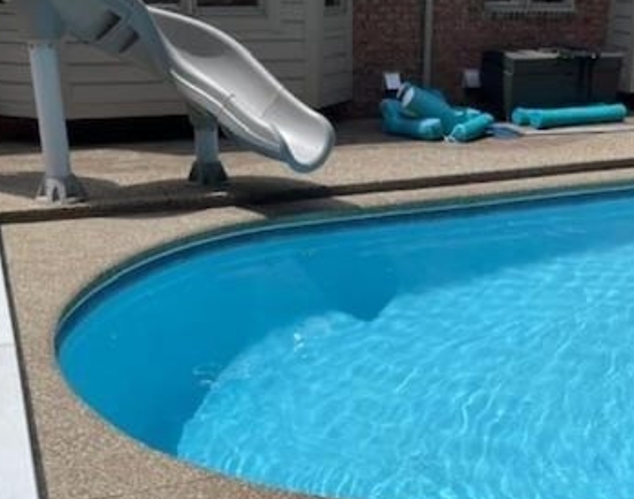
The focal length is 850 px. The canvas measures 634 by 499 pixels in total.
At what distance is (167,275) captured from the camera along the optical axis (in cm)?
601

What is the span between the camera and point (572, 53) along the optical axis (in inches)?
423

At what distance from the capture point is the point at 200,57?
23.7ft

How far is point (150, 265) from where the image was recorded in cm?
595

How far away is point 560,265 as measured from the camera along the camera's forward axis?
666cm

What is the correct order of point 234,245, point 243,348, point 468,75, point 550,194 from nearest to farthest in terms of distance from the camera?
point 243,348 < point 234,245 < point 550,194 < point 468,75

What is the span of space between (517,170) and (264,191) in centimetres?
248

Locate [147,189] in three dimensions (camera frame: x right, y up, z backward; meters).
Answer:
(-1.39, 0.49, -7.16)

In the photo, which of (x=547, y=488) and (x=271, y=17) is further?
(x=271, y=17)

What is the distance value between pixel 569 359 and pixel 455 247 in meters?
2.01

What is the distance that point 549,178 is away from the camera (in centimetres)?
806

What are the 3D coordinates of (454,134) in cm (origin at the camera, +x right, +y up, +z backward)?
(152, 127, -939)

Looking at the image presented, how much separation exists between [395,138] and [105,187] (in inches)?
140

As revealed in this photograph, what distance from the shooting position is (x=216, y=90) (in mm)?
6733

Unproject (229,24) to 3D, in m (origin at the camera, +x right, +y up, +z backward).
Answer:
(-0.90, 2.34, -9.13)

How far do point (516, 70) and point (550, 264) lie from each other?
14.6 feet

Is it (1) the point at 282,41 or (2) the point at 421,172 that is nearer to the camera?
(2) the point at 421,172

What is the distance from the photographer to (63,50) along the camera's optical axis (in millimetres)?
8739

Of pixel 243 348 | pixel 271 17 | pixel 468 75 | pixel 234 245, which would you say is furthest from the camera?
pixel 468 75

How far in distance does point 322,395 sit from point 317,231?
7.73 ft

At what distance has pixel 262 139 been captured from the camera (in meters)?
6.39

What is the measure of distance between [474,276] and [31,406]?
12.2ft

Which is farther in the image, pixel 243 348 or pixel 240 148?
pixel 240 148
